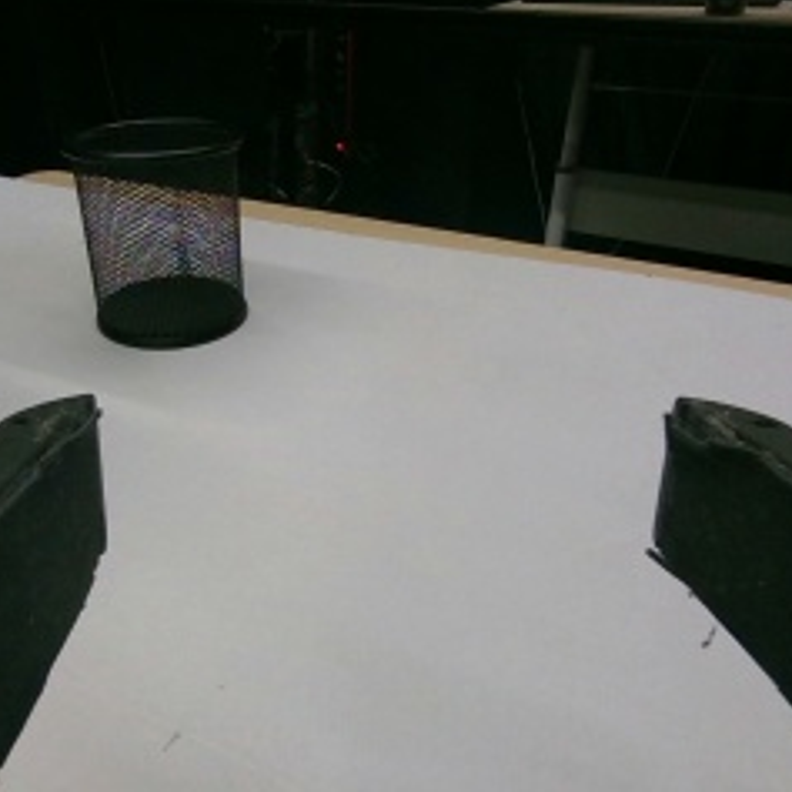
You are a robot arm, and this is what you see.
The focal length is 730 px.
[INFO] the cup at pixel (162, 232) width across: 7.6 cm
